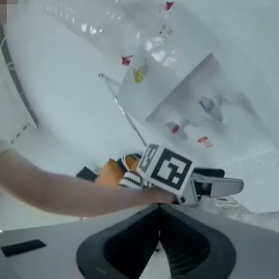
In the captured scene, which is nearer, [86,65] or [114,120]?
[86,65]

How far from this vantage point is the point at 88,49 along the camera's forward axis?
637mm

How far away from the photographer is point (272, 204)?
0.375 m

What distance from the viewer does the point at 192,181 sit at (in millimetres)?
190

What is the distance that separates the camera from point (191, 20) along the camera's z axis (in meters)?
0.143

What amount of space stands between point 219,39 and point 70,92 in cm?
121.3

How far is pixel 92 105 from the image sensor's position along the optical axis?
3.330ft

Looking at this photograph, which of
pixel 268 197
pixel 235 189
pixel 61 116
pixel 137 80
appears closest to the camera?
pixel 235 189

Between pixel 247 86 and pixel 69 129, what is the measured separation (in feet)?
6.635

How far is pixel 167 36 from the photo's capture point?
178 mm

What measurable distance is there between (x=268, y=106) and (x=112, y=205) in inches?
13.77

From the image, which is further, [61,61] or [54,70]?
[54,70]

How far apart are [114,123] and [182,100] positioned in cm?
81.9

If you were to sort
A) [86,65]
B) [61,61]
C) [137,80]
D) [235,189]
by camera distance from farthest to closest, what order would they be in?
[61,61] → [86,65] → [137,80] → [235,189]

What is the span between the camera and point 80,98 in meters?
1.048

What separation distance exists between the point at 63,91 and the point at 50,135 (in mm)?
2465

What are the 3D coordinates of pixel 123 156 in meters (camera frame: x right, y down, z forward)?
(-0.151, 0.157, 1.188)

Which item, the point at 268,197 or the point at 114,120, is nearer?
the point at 268,197

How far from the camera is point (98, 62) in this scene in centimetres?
67.3

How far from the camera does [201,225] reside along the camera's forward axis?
0.064m

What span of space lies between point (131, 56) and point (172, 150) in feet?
0.935

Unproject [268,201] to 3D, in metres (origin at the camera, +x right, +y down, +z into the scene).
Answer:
(0.571, 0.287, 0.382)

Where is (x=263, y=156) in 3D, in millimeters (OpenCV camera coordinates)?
(316, 45, 245)
